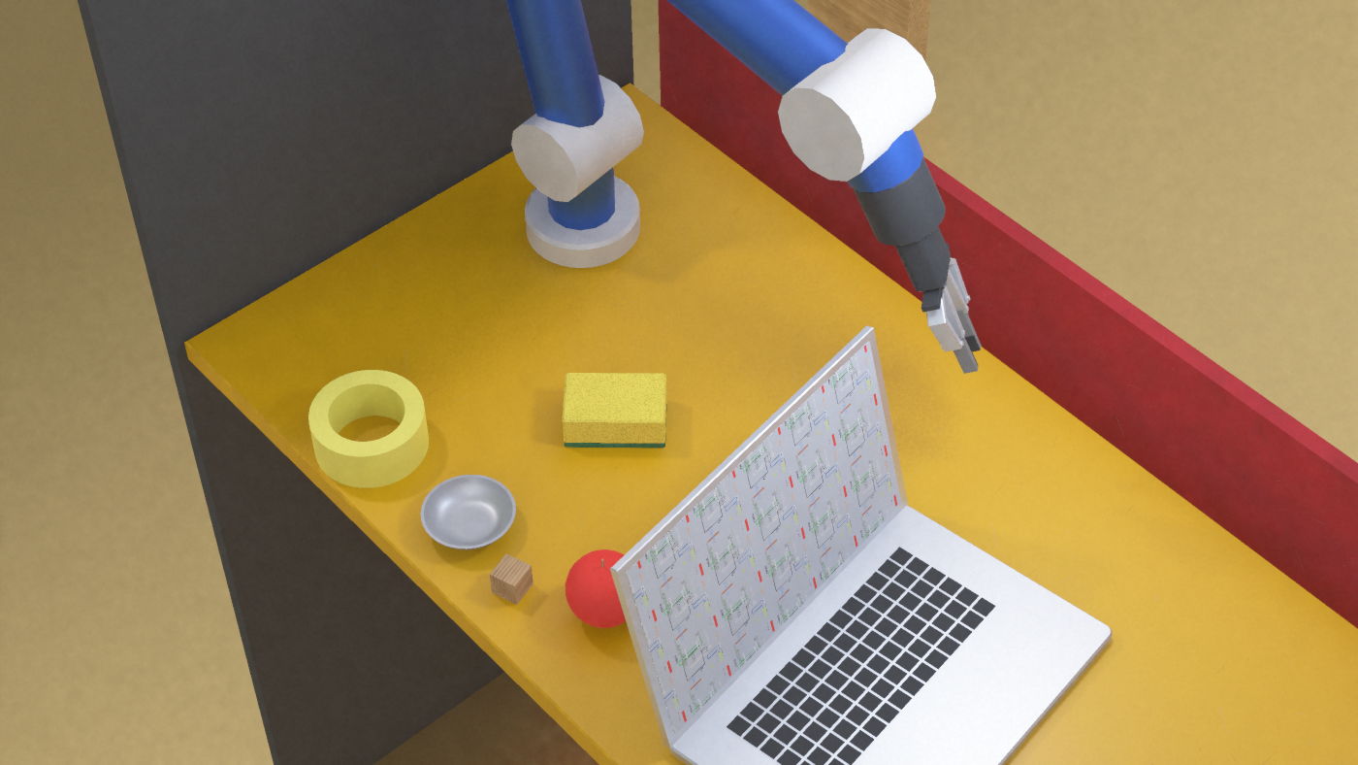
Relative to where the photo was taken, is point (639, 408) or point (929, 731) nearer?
point (929, 731)

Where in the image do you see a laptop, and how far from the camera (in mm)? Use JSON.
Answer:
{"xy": [838, 605], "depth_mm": 2212}

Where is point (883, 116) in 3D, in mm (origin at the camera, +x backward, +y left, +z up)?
(-2016, -174, 227)

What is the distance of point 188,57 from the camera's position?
7.391 ft

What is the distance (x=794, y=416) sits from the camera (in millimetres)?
2104

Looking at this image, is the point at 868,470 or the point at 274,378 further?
the point at 274,378

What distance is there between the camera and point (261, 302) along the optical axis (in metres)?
2.50

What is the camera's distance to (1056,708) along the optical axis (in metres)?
2.15

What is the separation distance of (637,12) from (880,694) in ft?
7.72

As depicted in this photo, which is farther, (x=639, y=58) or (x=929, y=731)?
(x=639, y=58)

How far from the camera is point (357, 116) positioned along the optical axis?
2.46m

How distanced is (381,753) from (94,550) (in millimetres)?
580

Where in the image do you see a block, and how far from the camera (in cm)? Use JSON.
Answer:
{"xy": [511, 579], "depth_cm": 221.7}

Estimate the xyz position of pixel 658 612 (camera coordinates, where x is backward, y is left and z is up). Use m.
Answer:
(-2.034, 0.018, -0.197)

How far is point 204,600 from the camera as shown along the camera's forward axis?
340.5 cm

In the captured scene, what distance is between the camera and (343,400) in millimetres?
2361

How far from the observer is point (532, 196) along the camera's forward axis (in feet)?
8.38

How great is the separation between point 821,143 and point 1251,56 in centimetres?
233.8

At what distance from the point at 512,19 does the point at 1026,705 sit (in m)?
0.84
